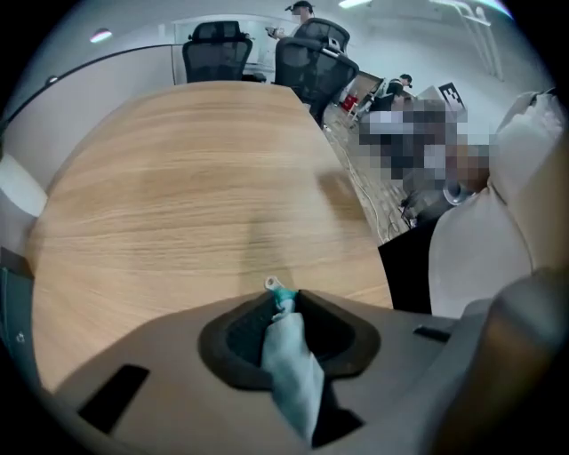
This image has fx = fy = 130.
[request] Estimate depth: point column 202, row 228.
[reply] 0.118 metres from the camera.
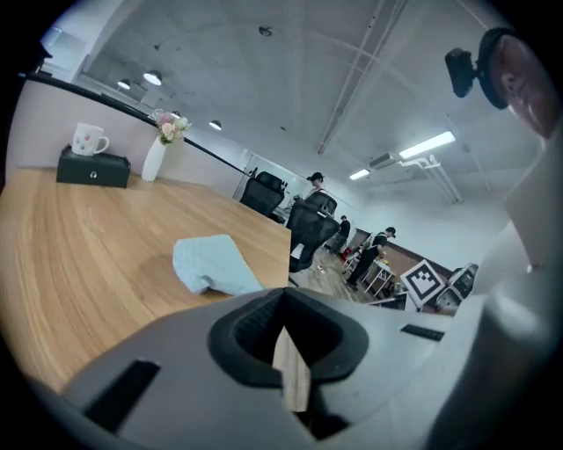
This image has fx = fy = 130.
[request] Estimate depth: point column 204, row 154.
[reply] 0.772 metres from the camera.
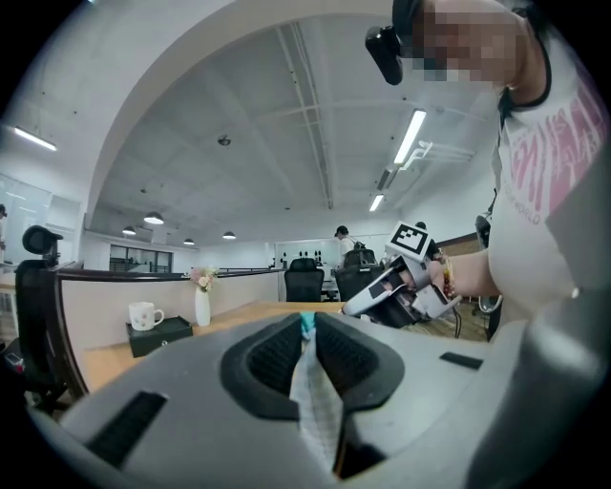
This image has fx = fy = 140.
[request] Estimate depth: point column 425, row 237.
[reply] 0.199 metres from the camera.
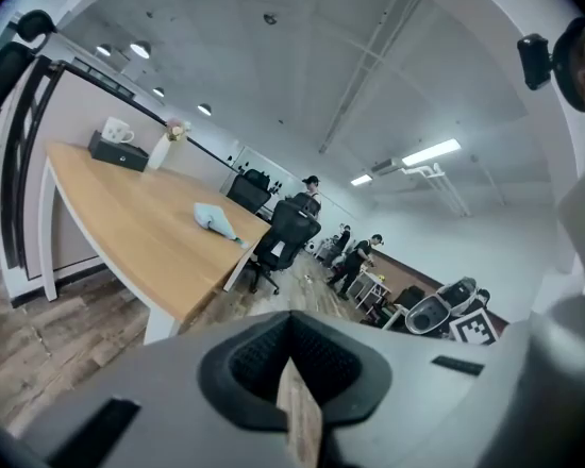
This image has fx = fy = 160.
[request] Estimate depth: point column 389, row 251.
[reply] 3.652 metres from the camera.
